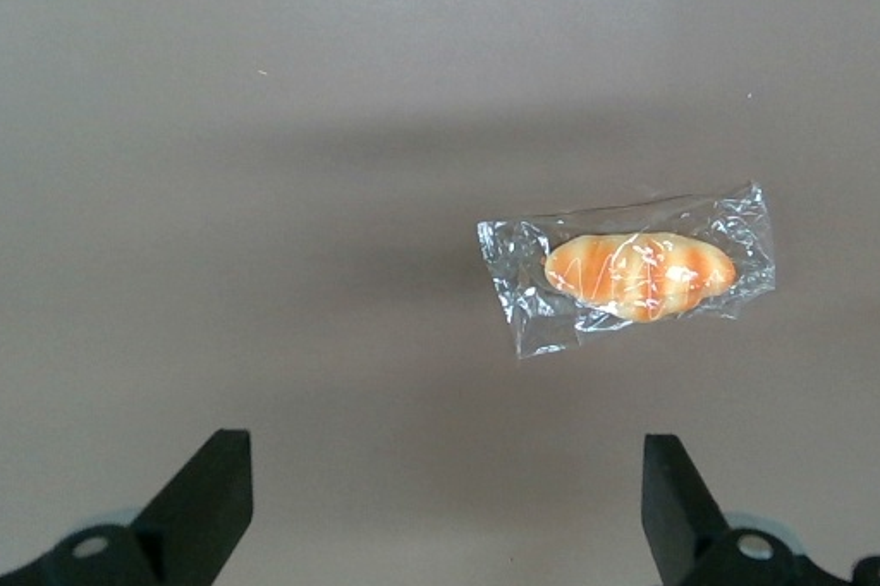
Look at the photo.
- Euclidean distance to the roll from fingertips: 304 mm.
